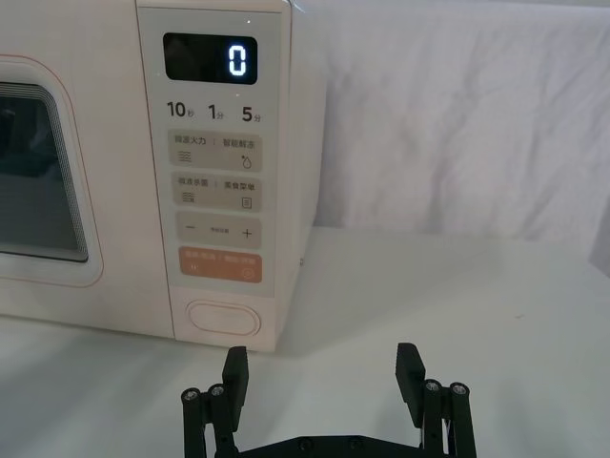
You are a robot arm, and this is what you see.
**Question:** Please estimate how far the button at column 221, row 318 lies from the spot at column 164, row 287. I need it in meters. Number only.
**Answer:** 0.047

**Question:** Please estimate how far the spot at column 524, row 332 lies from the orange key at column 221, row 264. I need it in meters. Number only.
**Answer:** 0.290

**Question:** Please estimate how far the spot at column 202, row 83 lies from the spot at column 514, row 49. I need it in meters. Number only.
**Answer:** 0.475

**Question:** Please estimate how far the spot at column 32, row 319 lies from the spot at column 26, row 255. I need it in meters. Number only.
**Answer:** 0.070

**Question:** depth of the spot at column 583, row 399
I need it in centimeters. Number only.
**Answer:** 28.4

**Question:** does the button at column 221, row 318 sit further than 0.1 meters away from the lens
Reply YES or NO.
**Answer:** YES

